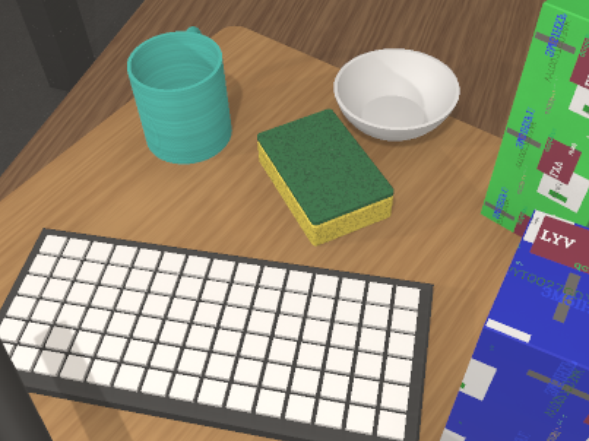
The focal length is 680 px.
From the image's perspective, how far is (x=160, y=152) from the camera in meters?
0.584

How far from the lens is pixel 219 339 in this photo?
0.455m

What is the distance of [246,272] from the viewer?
49.1cm

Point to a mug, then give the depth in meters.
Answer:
(184, 111), 0.542 meters

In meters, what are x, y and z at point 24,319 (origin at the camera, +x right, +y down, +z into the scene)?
(-0.191, 0.070, 0.472)

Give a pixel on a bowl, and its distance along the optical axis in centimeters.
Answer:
(396, 94), 62.8 centimeters

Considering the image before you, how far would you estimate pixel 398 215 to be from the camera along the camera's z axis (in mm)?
543

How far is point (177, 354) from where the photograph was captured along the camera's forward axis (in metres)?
0.449

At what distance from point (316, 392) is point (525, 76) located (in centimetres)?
23.7

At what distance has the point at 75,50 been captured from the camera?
5.730 feet

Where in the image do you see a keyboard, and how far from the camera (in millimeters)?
(224,342), 454 millimeters

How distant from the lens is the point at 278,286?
0.482 meters

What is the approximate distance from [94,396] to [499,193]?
321mm

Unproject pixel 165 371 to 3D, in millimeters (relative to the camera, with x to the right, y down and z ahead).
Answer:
(-85, 100, 444)

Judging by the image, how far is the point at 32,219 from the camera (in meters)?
0.550
